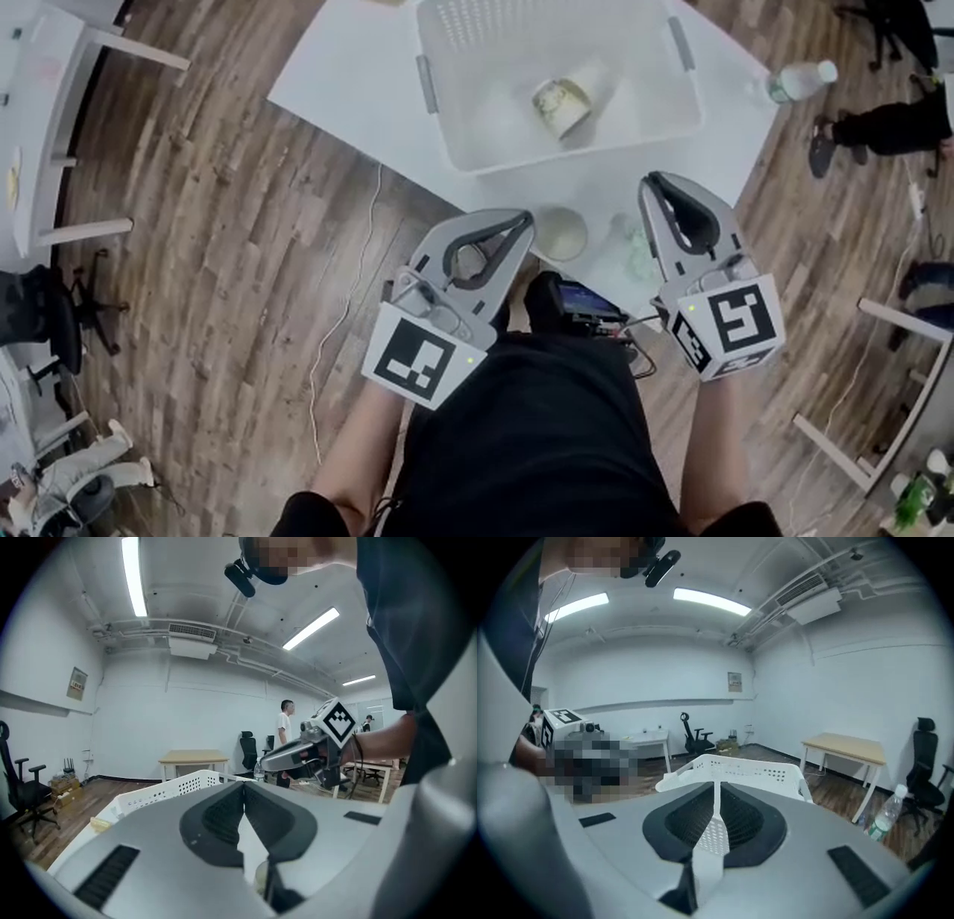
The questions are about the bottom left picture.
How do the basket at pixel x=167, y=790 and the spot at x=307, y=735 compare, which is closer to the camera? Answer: spot at x=307, y=735
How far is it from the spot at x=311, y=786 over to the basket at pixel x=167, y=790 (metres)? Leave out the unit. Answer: 2.618
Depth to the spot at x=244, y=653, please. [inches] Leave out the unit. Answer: 102.7
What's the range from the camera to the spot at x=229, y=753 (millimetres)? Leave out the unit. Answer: 2657
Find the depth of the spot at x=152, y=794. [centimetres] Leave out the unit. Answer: 25.2
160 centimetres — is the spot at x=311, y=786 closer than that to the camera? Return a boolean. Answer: False
